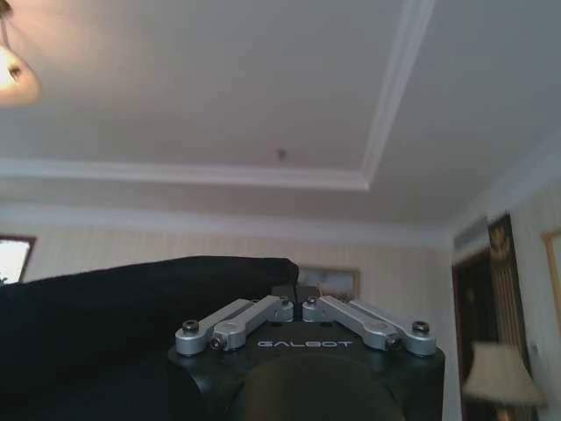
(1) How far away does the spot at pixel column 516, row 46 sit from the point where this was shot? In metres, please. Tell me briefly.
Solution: The range from the camera to the spot at pixel column 516, row 46 is 1.4 metres.
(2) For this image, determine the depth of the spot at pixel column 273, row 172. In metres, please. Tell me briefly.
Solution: The distance between the lens and the spot at pixel column 273, row 172 is 2.8 metres.
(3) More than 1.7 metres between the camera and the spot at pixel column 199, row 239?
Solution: Yes.
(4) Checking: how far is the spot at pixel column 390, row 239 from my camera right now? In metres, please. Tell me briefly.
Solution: Looking through the camera, the spot at pixel column 390, row 239 is about 3.4 metres away.
